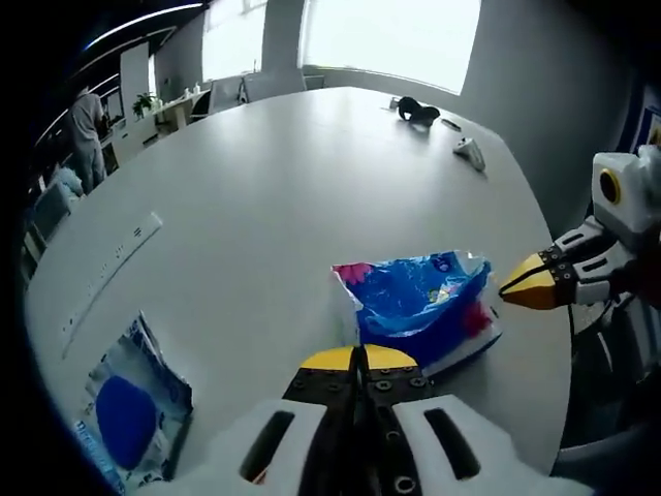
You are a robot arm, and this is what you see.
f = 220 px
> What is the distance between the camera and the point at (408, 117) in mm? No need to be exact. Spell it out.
six hundred sixty-one millimetres
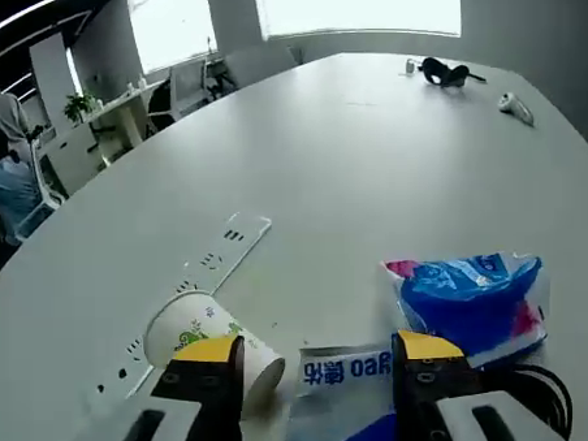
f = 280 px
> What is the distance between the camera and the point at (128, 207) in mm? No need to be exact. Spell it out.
four hundred twenty-seven millimetres
